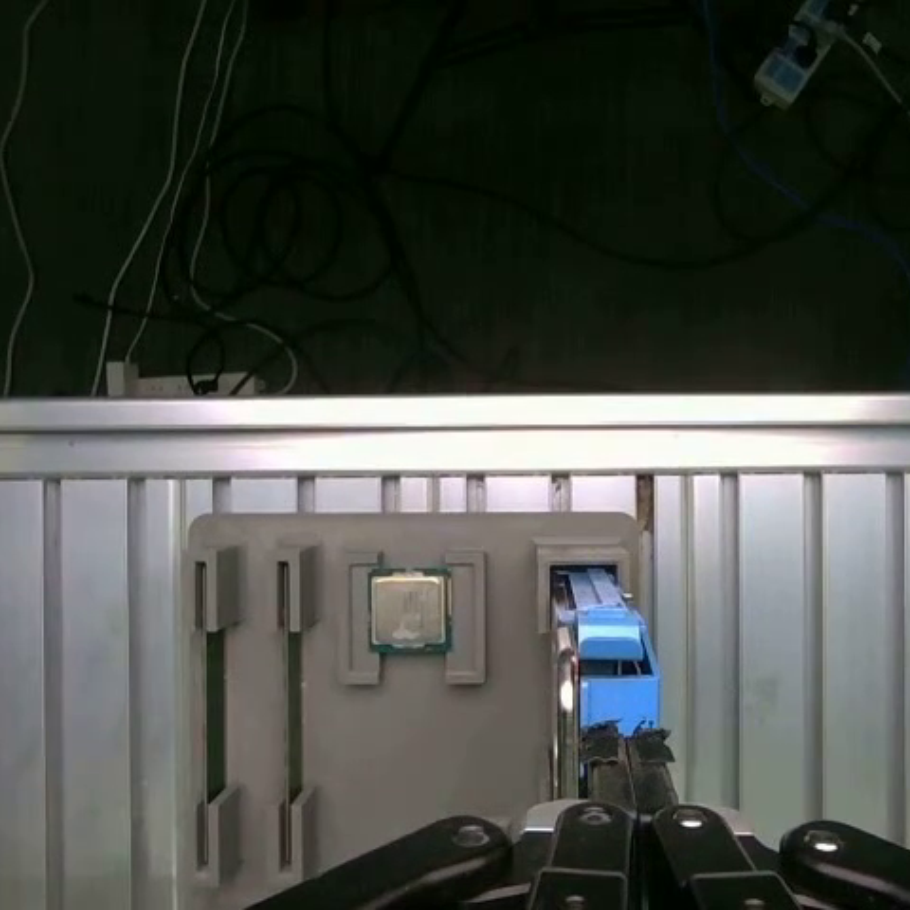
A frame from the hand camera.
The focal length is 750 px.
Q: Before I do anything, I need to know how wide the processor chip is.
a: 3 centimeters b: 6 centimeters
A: a: 3 centimeters
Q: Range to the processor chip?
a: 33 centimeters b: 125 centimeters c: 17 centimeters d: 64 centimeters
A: a: 33 centimeters
